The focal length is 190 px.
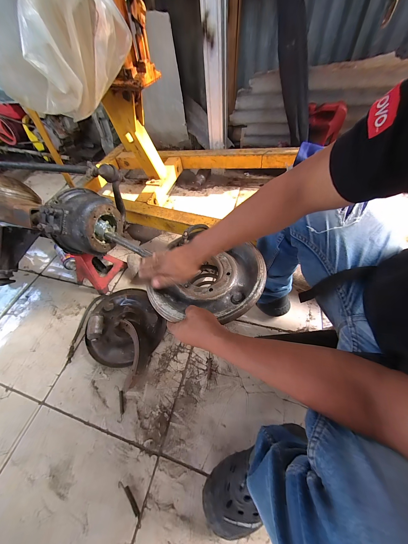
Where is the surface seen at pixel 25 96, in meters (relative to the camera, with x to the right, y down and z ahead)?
(-0.475, -0.466, 0.513)

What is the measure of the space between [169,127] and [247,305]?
147.0 centimetres

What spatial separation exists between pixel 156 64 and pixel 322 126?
941 mm

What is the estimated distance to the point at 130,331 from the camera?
656 millimetres

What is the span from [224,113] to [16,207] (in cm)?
101.9

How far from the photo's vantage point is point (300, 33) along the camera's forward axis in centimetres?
91.0

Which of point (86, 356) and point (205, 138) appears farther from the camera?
point (205, 138)

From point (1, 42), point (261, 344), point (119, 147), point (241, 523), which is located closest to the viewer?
point (261, 344)

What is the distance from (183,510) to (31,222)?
33.52 inches

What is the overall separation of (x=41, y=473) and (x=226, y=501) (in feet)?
1.559

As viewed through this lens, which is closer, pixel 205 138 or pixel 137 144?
pixel 137 144

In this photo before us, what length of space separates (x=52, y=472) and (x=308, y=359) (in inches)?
27.94

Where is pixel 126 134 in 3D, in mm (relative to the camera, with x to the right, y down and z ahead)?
(-314, -555, 780)

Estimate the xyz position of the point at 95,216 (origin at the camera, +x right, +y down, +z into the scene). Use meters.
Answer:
(-0.294, -0.151, 0.522)

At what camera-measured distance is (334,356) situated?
9.83 inches

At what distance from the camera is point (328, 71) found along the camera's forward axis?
855 millimetres

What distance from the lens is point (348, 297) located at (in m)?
0.364

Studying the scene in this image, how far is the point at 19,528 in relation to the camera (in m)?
0.444

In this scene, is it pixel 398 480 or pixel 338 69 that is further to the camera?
pixel 338 69

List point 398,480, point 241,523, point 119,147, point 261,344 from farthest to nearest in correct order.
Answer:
point 119,147
point 241,523
point 261,344
point 398,480

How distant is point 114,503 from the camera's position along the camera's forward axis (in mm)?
456

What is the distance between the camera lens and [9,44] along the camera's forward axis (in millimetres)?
451

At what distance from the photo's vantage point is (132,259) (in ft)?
2.675
